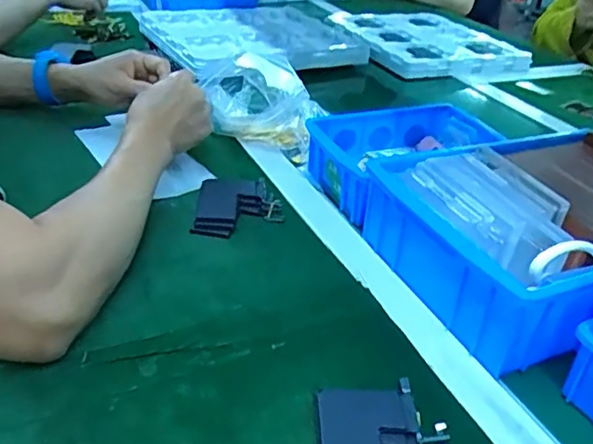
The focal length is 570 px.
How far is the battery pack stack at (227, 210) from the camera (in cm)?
56.0
